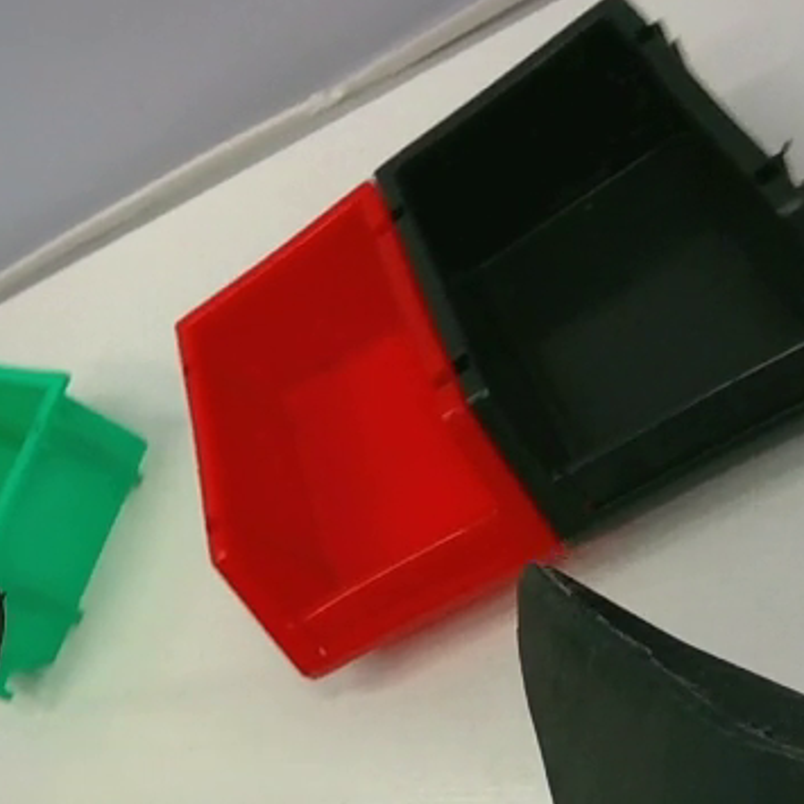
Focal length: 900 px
Question: Which side should I shove the black bin seen at x=642, y=297 from, right or left, so it slides out of the frame across the more distant side edge? Return JSON.
Answer: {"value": "right"}

Question: Does the right half of the photo contain less or more of the black bin seen at x=642, y=297 than the left half? Return JSON.
Answer: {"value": "more"}

